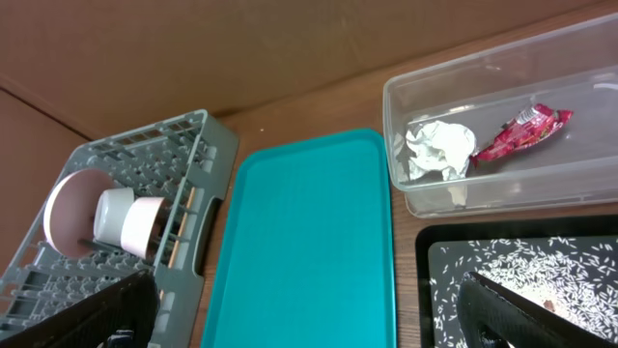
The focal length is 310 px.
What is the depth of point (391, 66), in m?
0.618
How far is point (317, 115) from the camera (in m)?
0.642
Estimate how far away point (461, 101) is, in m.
0.487
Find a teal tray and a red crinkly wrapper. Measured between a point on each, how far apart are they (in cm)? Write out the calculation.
Teal tray: at (303, 290), depth ≈ 47.0 cm
Red crinkly wrapper: at (539, 120), depth ≈ 42.0 cm
Gap in the image plane ≈ 40.4 cm
Depth gap = 47.0 - 42.0 = 5.0 cm
Total distance = √(gap in the image plane² + depth gap²) = √(40.4² + 5.0²) = 40.7 cm
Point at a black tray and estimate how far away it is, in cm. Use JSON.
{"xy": [586, 226], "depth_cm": 34.6}
